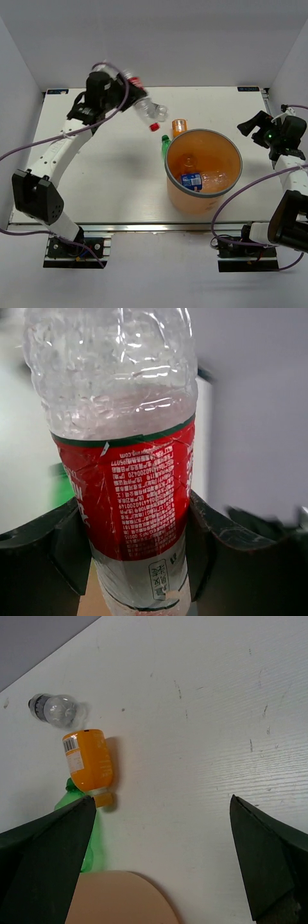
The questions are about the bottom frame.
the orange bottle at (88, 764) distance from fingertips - 25.1 cm
